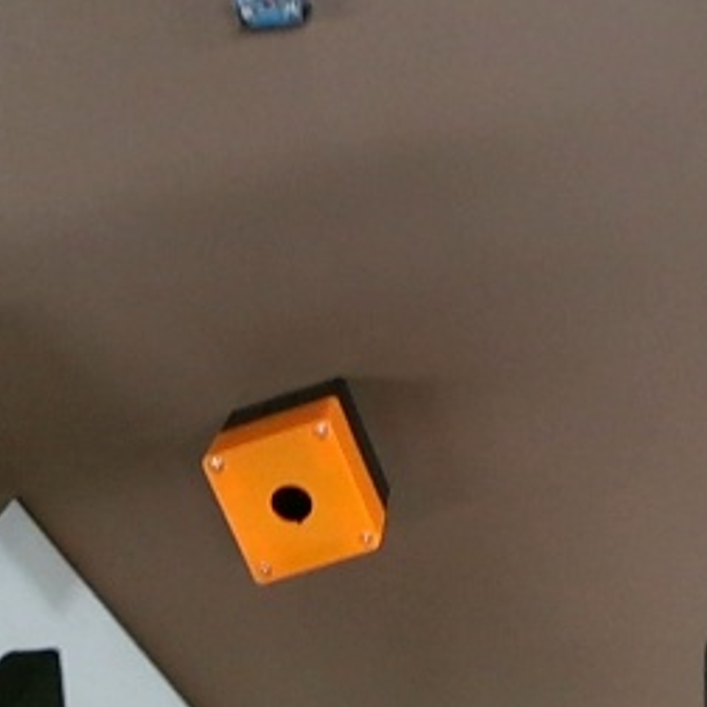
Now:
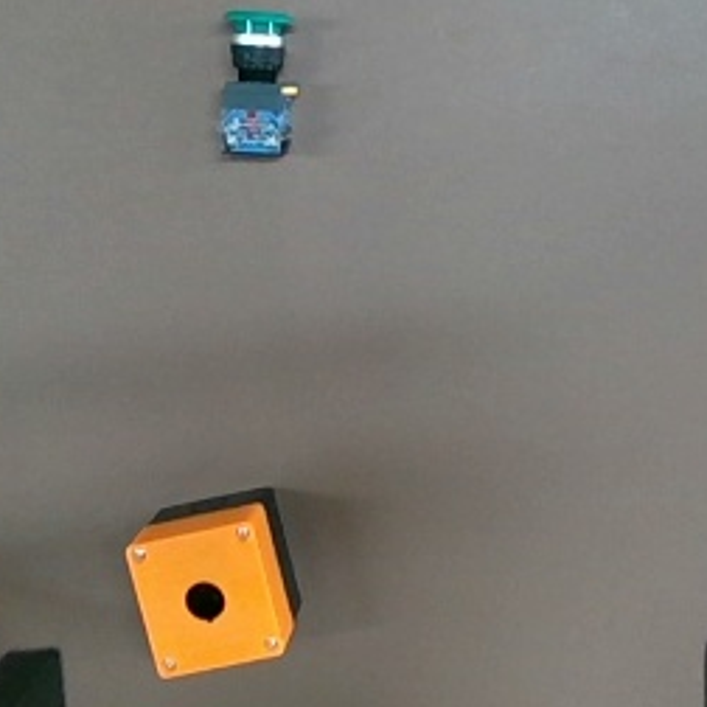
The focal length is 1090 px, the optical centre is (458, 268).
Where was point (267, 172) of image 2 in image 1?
[291, 44]
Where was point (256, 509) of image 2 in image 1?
[330, 403]
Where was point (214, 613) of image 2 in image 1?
[302, 514]
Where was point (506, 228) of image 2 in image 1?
[559, 72]
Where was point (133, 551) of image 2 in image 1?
[209, 462]
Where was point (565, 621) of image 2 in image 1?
[664, 477]
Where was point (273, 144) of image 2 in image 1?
[293, 11]
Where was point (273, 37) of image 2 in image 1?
out of view
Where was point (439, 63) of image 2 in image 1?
out of view
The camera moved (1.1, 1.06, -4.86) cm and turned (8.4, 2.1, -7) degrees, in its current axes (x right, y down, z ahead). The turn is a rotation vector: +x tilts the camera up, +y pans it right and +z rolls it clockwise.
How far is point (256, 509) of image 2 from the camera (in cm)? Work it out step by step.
In image 1: (330, 403)
Lens distortion: small
Corrected for the turn = (330, 403) rotated by (-8.4, -2.1, 7) degrees = (259, 550)
Parallax in y = 550 - 509 = 41 px
Pixels from centre = 550 - 268 = 282 px
Depth = (focal length * move down - pixels from centre * move ahead) / parallax = (1090 * 1.06 - 282 * (-4.86)) / 41 = (1155.4 - (-1370.52)) / 41 = 2525.92 / 41 = 61.6 cm
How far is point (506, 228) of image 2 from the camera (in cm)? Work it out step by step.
In image 1: (559, 72)
Lens distortion: small
Corrected for the turn = (559, 72) rotated by (-8.4, -2.1, 7) degrees = (531, 245)
Parallax in x = 531 - 506 = 25 px
Pixels from centre = 531 - 458 = 73 px
Depth = (focal length * move right - pixels from centre * move ahead) / parallax = (1090 * 1.1 - 73 * (-4.86)) / 25 = (1199 - (-354.78)) / 25 = 1553.78 / 25 = 62.2 cm
